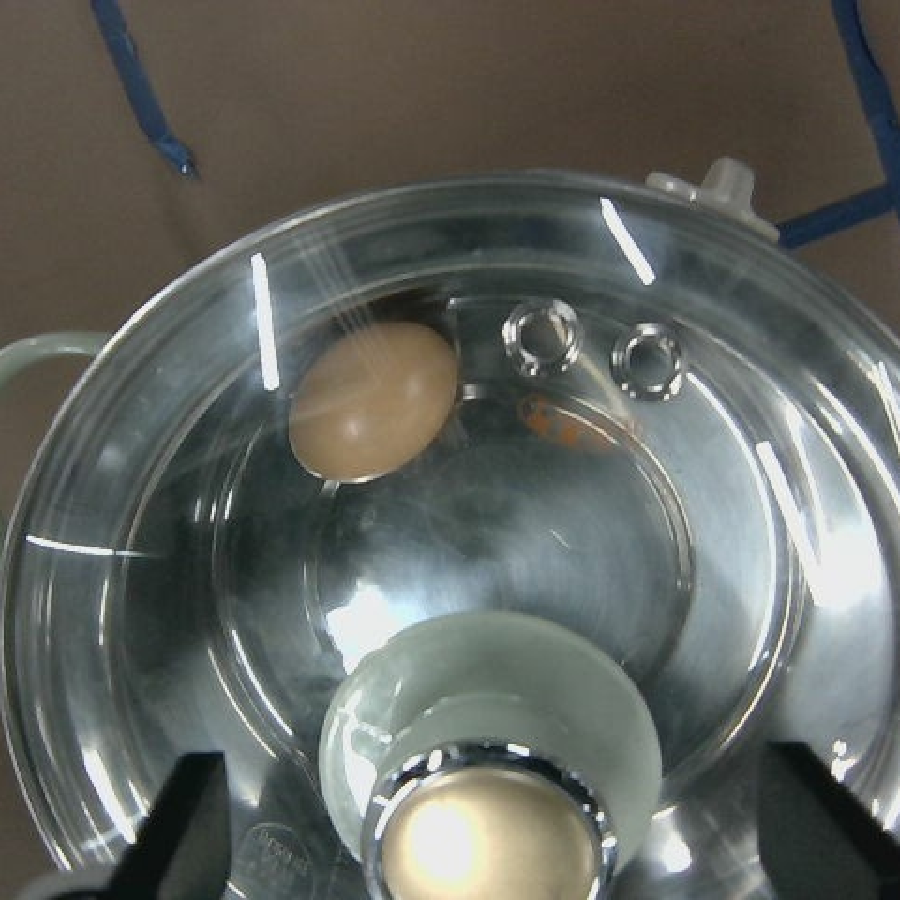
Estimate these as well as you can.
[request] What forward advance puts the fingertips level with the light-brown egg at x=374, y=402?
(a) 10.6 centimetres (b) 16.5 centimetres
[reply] (a) 10.6 centimetres
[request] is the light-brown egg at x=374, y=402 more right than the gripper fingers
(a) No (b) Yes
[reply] (a) No
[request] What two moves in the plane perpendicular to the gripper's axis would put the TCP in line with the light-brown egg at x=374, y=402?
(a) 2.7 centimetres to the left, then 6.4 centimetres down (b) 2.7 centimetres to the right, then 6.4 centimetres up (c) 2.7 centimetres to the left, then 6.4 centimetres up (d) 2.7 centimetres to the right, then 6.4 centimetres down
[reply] (c) 2.7 centimetres to the left, then 6.4 centimetres up
